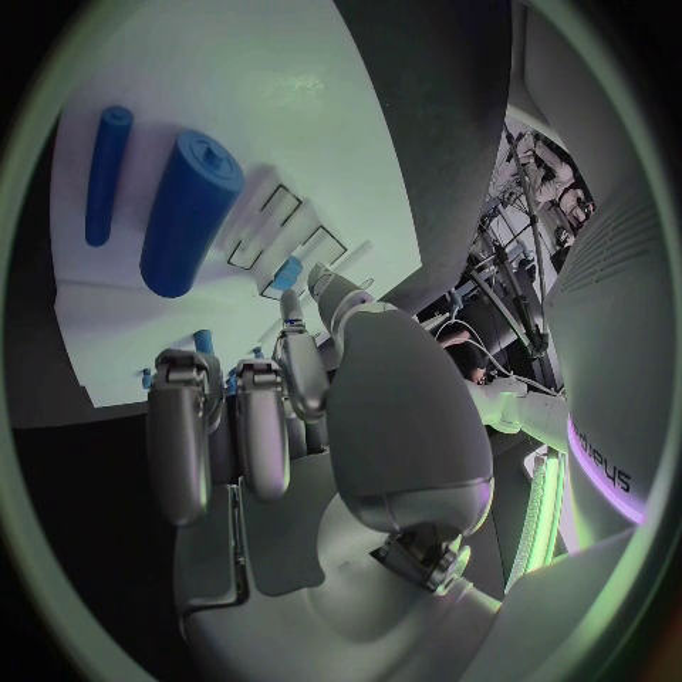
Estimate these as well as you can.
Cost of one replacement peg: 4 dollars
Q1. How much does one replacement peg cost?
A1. 4 dollars

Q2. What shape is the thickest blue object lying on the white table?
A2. It is a cylinder with a small round knob on its end.

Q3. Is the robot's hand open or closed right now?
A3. Partly closed, fingers curled

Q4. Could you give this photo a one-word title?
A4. Robotics

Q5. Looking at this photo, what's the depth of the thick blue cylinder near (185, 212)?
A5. Somewhere near 52 mm.

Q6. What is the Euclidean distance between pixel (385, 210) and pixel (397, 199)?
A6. My estimate is 13 mm.

